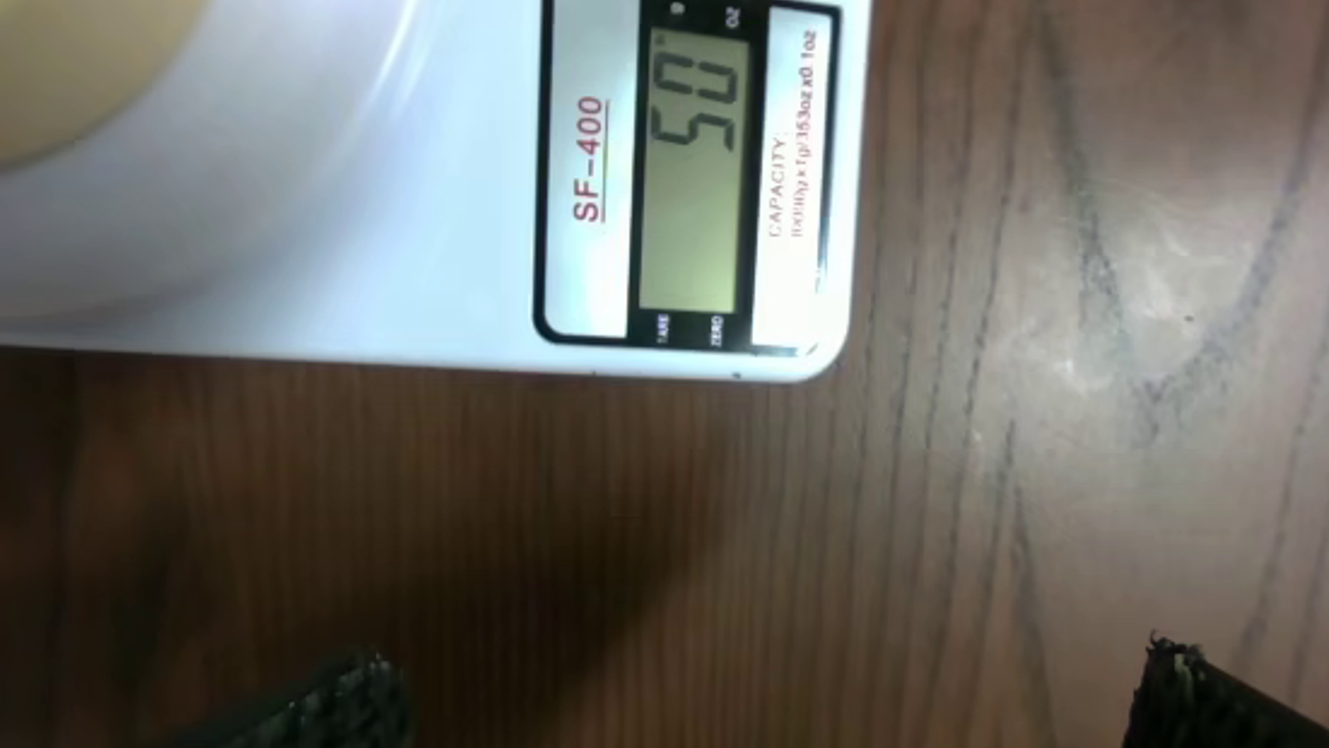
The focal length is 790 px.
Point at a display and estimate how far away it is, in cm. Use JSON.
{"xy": [698, 90], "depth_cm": 14.8}
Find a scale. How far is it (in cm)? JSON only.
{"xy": [461, 177], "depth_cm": 14.0}
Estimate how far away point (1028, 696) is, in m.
0.194
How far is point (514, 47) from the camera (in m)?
0.139
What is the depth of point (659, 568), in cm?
17.8
